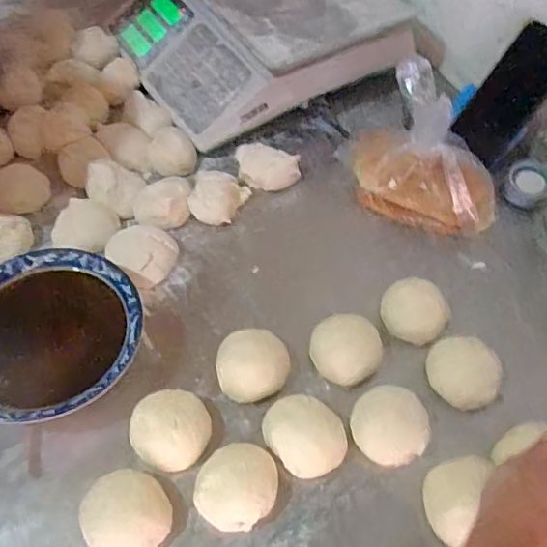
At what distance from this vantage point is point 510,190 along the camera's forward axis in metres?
0.670

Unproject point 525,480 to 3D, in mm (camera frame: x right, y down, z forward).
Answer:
(188, 155, 403)

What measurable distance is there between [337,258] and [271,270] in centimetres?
7.9

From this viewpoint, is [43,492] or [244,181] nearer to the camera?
[43,492]

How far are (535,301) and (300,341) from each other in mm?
266

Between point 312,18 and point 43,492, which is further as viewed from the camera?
point 312,18

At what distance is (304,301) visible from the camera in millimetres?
590

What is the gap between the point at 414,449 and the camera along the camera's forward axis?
468 mm

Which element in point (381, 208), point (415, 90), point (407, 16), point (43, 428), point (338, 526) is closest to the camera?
point (338, 526)

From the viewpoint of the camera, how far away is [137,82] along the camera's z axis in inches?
29.46

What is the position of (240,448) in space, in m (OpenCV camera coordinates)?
(-0.029, 0.151, 0.464)

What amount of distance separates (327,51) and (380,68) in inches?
3.56

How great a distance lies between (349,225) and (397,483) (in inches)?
11.91

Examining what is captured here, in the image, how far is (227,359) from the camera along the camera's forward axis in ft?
1.638

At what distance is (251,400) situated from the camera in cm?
50.5

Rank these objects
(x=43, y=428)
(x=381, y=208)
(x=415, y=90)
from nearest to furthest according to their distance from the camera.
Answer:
1. (x=43, y=428)
2. (x=415, y=90)
3. (x=381, y=208)

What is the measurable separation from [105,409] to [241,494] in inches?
6.37

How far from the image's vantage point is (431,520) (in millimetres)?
438

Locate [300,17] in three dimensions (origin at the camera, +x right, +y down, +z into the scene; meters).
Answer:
(0.037, -0.353, 0.744)

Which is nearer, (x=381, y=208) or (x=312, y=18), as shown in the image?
(x=381, y=208)

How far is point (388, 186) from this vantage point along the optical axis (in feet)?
2.090

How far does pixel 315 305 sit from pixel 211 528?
246mm

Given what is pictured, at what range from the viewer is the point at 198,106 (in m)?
0.709
